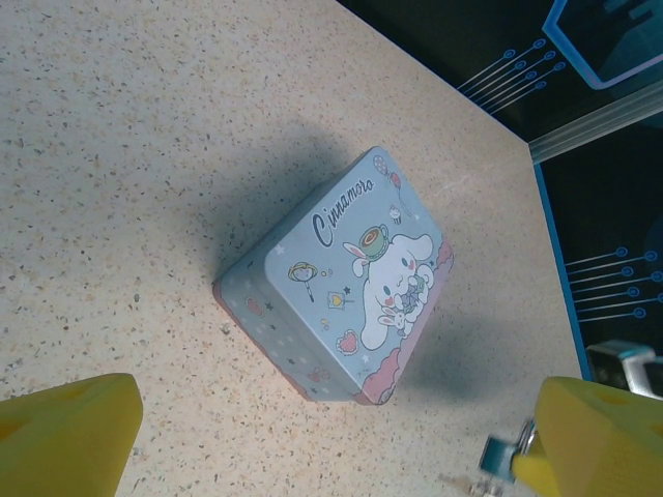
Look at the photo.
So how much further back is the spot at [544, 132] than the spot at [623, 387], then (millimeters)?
539
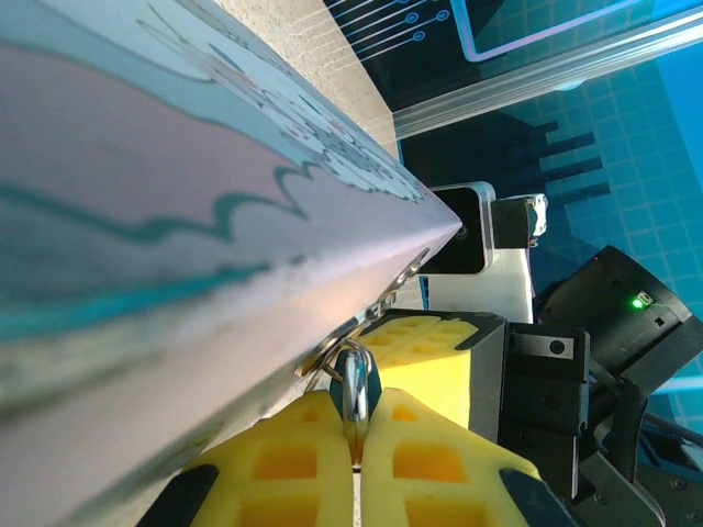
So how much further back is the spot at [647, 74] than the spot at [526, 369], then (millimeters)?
464
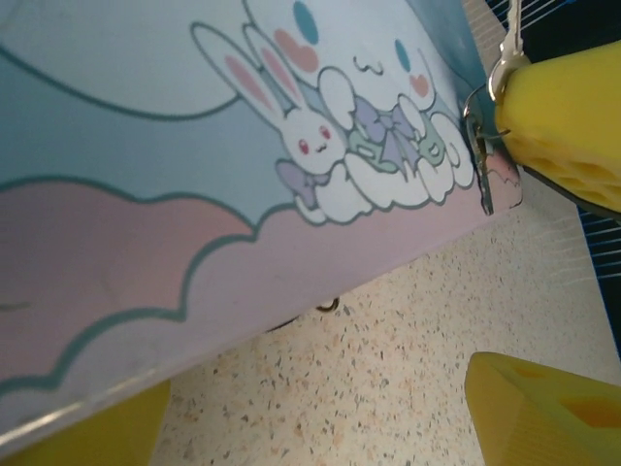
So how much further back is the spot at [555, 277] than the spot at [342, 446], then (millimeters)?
266
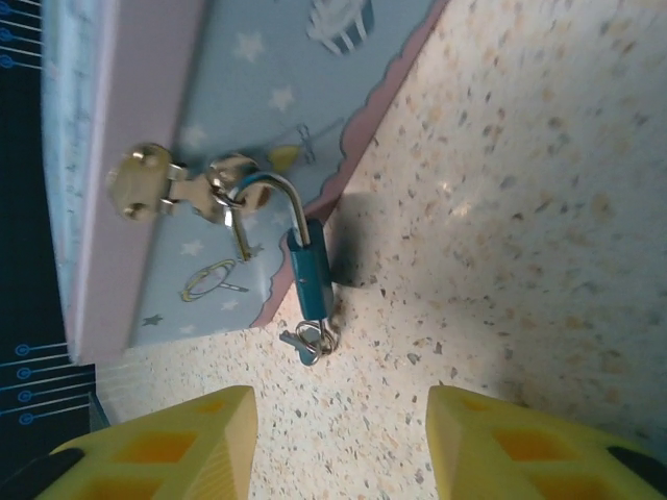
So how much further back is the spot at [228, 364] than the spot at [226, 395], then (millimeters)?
134
